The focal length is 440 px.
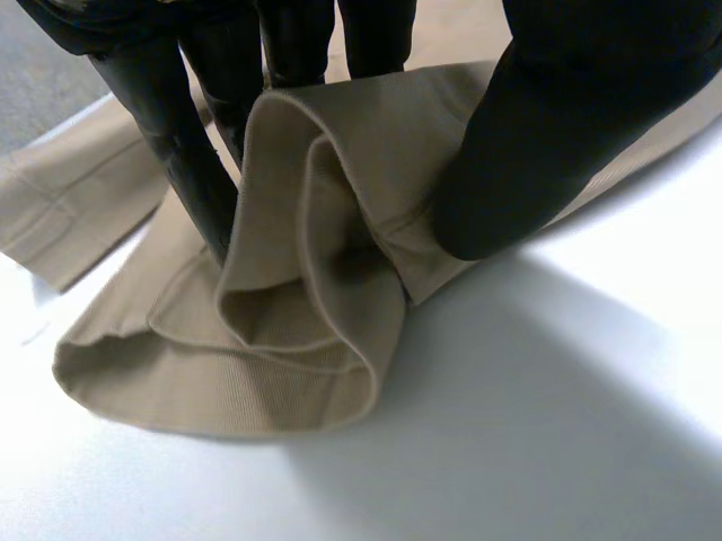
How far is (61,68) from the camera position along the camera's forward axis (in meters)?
0.62

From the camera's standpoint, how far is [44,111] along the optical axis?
0.63 meters

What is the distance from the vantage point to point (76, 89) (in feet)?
2.10

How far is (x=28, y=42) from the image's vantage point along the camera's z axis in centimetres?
59.2

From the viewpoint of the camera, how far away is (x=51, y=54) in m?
0.61
